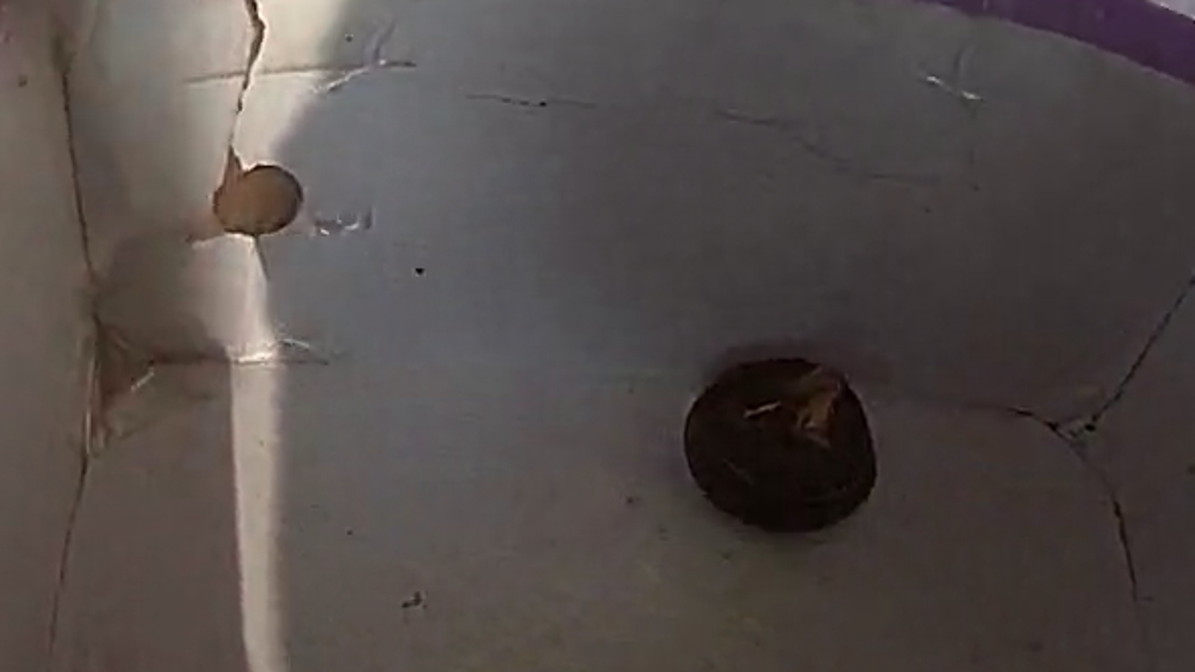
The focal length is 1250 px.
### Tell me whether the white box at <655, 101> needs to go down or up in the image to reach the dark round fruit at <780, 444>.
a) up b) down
b

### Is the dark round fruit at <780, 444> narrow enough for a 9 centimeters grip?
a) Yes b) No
a

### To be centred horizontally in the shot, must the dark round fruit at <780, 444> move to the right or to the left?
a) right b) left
b

